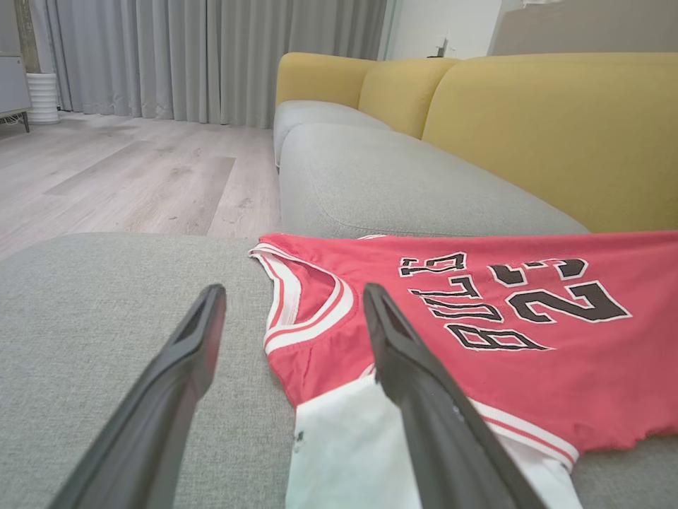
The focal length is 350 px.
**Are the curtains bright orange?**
No, the curtains are grey.

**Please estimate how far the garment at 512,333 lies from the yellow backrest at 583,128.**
75.3 centimetres

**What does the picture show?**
A gripper reaches over a red sports jersey and a white cloth on a grey and yellow sofa, with a wooden floor and grey curtains behind.

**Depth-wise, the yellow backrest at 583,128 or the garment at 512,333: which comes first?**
the garment

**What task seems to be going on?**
Picking up or folding clothes

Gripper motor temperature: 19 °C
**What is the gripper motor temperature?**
19 °C

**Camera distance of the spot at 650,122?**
67.7 centimetres

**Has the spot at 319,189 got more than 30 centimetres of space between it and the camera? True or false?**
true

